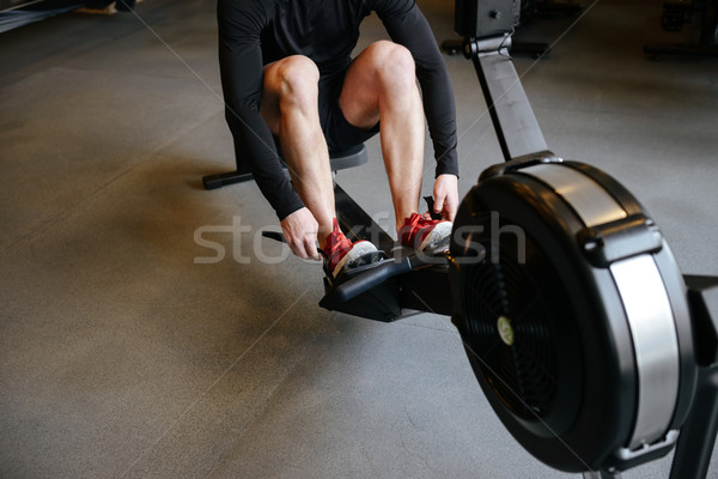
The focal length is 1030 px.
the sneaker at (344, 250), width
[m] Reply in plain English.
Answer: Probably around 0.12 m.
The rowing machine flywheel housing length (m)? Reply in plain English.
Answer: 0.56 m, roughly.
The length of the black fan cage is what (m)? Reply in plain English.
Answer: It's 0.33 m long.
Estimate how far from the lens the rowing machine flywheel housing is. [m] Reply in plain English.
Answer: That's 1.74 m.
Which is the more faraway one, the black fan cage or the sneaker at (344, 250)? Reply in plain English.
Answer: The sneaker lies farther out.
